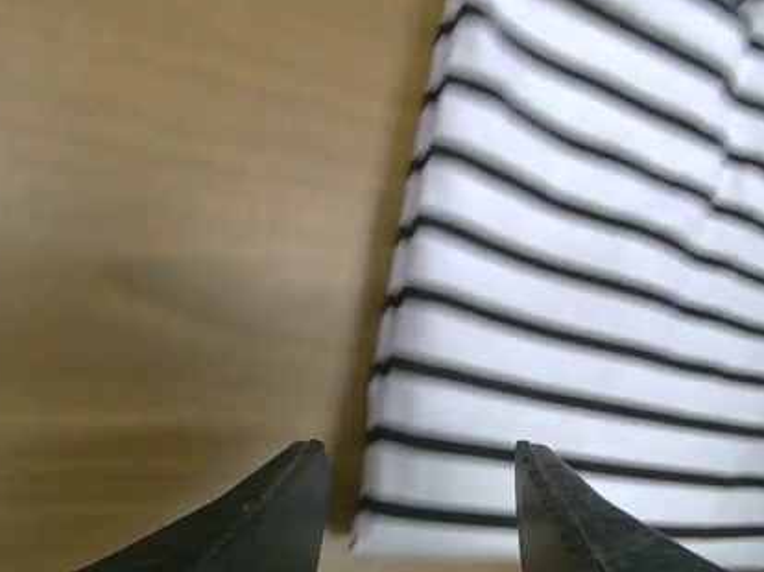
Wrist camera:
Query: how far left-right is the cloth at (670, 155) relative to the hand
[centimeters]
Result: 7.8 cm to the right.
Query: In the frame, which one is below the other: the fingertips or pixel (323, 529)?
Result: Pixel (323, 529).
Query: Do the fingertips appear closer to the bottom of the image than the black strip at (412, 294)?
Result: Yes.
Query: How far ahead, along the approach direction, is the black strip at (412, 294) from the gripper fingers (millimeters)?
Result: 54 mm.
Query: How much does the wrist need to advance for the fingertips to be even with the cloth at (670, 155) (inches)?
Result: 4.7 in.
